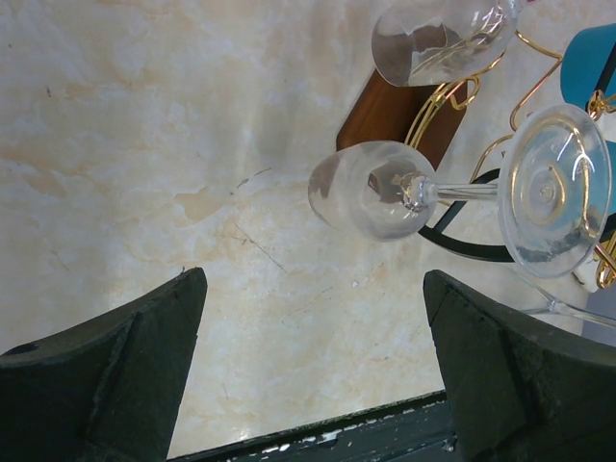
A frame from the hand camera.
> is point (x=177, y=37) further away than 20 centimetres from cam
yes
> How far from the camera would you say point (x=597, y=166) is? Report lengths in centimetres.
approx. 16.0 centimetres
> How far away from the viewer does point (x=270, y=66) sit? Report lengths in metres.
approx. 0.351 metres
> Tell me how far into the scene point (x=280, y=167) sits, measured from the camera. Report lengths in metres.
approx. 0.371 metres
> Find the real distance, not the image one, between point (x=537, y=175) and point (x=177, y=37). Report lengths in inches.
approx. 11.5 inches
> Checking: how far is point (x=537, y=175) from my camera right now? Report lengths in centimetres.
approx. 14.9 centimetres
